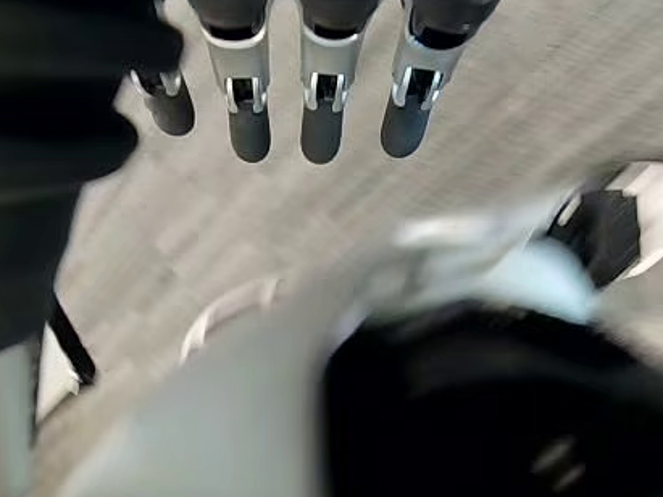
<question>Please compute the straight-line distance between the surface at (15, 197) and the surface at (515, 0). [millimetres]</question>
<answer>792 mm</answer>
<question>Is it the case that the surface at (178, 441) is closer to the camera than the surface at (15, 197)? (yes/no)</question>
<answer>No</answer>
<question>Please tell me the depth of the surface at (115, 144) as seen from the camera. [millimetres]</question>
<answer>71 mm</answer>
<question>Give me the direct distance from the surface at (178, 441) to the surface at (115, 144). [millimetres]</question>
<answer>122 mm</answer>
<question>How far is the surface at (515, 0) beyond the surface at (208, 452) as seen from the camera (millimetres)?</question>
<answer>573 mm</answer>
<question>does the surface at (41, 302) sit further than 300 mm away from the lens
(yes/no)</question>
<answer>No</answer>
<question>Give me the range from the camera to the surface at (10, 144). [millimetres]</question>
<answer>59 mm</answer>
